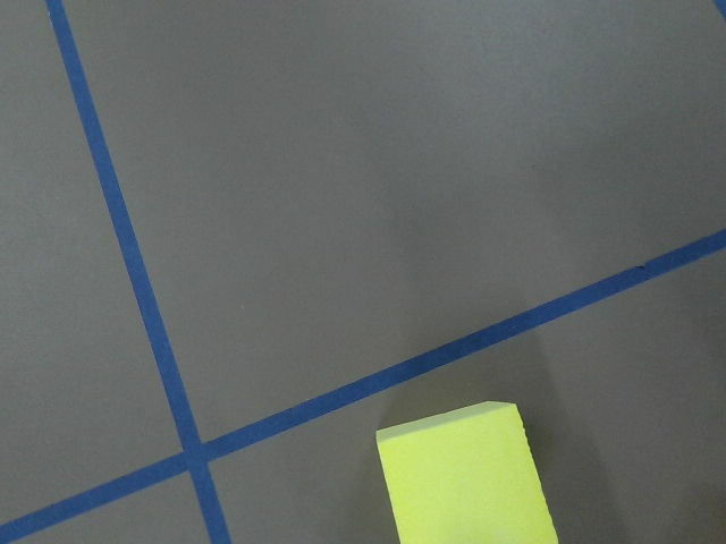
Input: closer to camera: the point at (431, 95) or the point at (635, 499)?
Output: The point at (635, 499).
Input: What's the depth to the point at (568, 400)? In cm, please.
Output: Approximately 28.5cm.
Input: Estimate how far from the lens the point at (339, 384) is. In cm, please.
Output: Approximately 28.8cm.
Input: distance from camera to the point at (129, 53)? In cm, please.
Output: Approximately 33.0cm.
